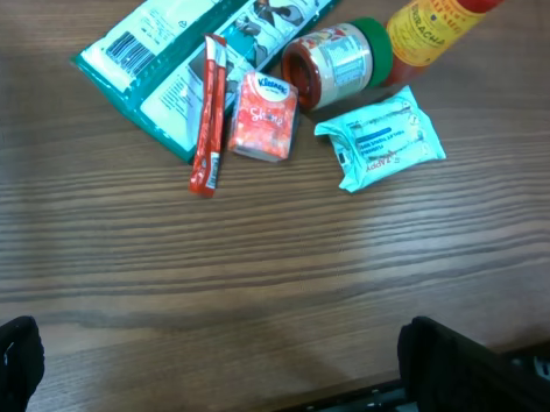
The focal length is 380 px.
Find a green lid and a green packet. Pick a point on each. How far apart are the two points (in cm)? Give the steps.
Green lid: at (368, 26), depth ≈ 34.2 cm
Green packet: at (143, 63), depth ≈ 34.5 cm
Difference across the image ≈ 20.8 cm
Depth difference = 34.5 − 34.2 = 0.3 cm
Straight-line distance = √(difference across the image² + depth difference²) = √(20.8² + 0.3²) = 20.8 cm
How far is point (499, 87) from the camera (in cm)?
43.8
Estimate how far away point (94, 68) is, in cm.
33.7
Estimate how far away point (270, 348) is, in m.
0.346
